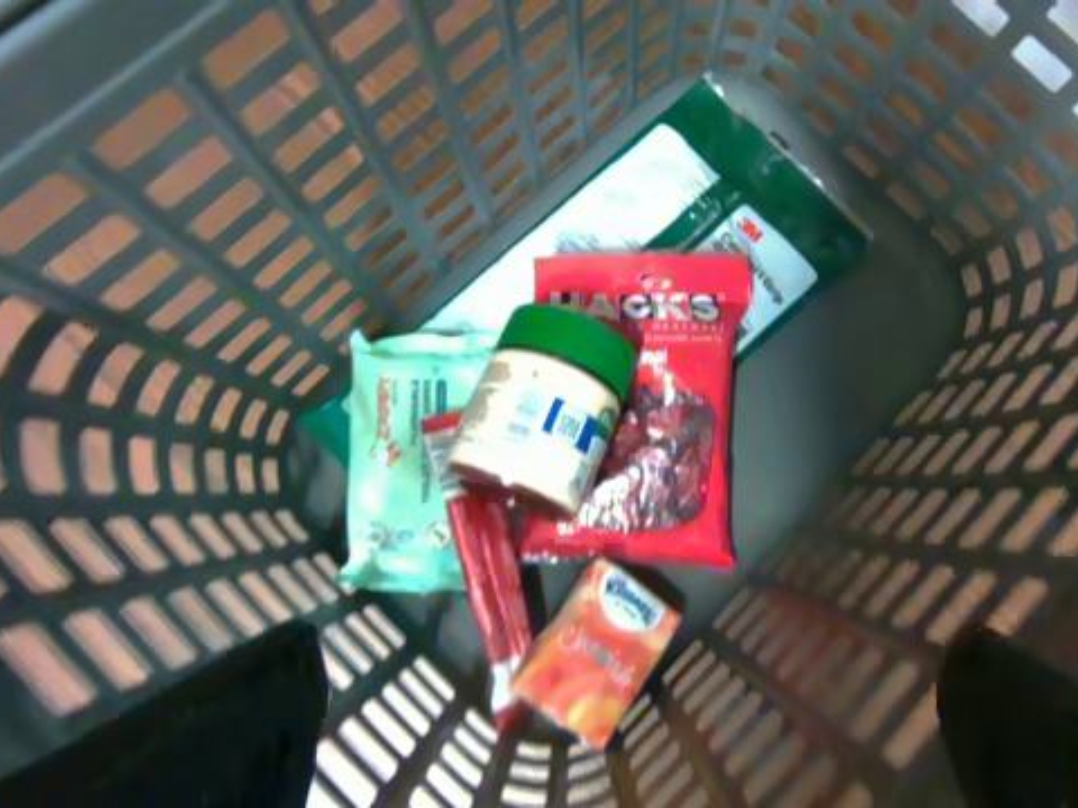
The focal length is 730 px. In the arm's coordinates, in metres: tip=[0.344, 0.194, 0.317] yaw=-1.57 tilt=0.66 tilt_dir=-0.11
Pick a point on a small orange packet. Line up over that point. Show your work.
Small orange packet: pixel (594, 652)
Where the gripper would land: (575, 581)
Error right in the picture ≈ 0.010 m
Error up in the picture ≈ -0.033 m
Picture right, in the arm's axes = (cos(yaw), sin(yaw)) = (cos(-1.57), sin(-1.57)) = (0.001, -1.000)
Picture up, in the arm's axes = (-sin(yaw), cos(yaw)) = (1.000, 0.001)
Move = error right × picture right + error up × picture up = 0.010 × (0.001, -1.000) + (-0.033) × (1.000, 0.001) = (-0.033, -0.010) m
Goal = tip + move = (0.344, 0.194) + (-0.033, -0.010) = (0.311, 0.184) m
Distance to move = √((-0.033)² + (-0.010)²) = 0.034 m
Lined up already (within 0.02 m)? 0.034 ≥ 0.02, so no
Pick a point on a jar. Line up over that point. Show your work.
Jar: pixel (540, 402)
Where the gripper would land: (575, 581)
Error right in the picture ≈ -0.018 m
Error up in the picture ≈ 0.076 m
Picture right, in the arm's axes = (cos(yaw), sin(yaw)) = (cos(-1.57), sin(-1.57)) = (0.001, -1.000)
Picture up, in the arm's axes = (-sin(yaw), cos(yaw)) = (1.000, 0.001)
Move = error right × picture right + error up × picture up = -0.018 × (0.001, -1.000) + 0.076 × (1.000, 0.001) = (0.076, 0.018) m
Goal = tip + move = (0.344, 0.194) + (0.076, 0.018) = (0.420, 0.212) m
Distance to move = √(0.076² + 0.018²) = 0.078 m
Lined up already (within 0.02 m)? 0.078 ≥ 0.02, so no
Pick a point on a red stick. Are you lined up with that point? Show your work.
Red stick: pixel (483, 571)
Where the gripper would land: (575, 581)
Error right in the picture ≈ -0.044 m
Error up in the picture ≈ 0.004 m
Picture right, in the arm's axes = (cos(yaw), sin(yaw)) = (cos(-1.57), sin(-1.57)) = (0.001, -1.000)
Picture up, in the arm's axes = (-sin(yaw), cos(yaw)) = (1.000, 0.001)
Move = error right × picture right + error up × picture up = -0.044 × (0.001, -1.000) + 0.004 × (1.000, 0.001) = (0.004, 0.044) m
Goal = tip + move = (0.344, 0.194) + (0.004, 0.044) = (0.348, 0.238) m
Distance to move = √(0.004² + 0.044²) = 0.044 m
Lined up (within 0.02 m)? 0.044 ≥ 0.02, so no
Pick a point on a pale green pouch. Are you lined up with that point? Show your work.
Pale green pouch: pixel (382, 450)
Where the gripper would land: (575, 581)
Error right in the picture ≈ -0.096 m
Error up in the picture ≈ 0.061 m
Picture right, in the arm's axes = (cos(yaw), sin(yaw)) = (cos(-1.57), sin(-1.57)) = (0.001, -1.000)
Picture up, in the arm's axes = (-sin(yaw), cos(yaw)) = (1.000, 0.001)
Move = error right × picture right + error up × picture up = -0.096 × (0.001, -1.000) + 0.061 × (1.000, 0.001) = (0.061, 0.096) m
Goal = tip + move = (0.344, 0.194) + (0.061, 0.096) = (0.405, 0.290) m
Distance to move = √(0.061² + 0.096²) = 0.114 m
Lined up (within 0.02 m)? 0.114 ≥ 0.02, so no
